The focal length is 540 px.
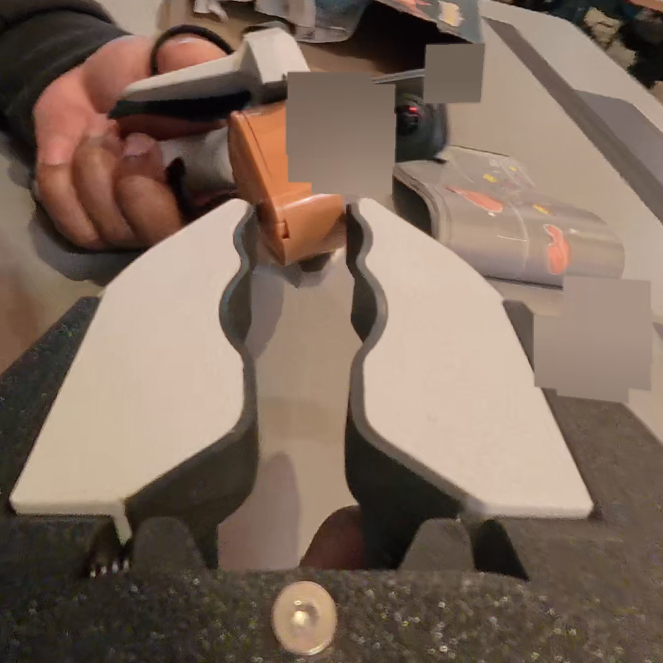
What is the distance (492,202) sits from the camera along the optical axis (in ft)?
1.104

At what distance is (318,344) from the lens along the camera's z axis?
10.72 inches

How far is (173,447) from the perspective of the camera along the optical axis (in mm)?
71

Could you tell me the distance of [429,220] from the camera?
368mm

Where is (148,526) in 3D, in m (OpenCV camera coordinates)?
(-0.021, 0.021, 0.063)

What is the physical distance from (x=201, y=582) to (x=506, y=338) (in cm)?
5.8

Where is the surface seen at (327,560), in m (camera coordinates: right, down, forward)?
(-0.003, 0.081, 0.215)

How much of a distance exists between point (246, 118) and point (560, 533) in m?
0.120

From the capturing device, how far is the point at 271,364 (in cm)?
25.7

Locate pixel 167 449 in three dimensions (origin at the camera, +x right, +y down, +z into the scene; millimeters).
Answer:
(-21, 14, 71)

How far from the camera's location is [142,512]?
0.217ft

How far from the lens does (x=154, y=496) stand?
67 millimetres

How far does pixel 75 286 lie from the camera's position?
0.249 meters

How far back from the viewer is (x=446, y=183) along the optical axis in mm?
374
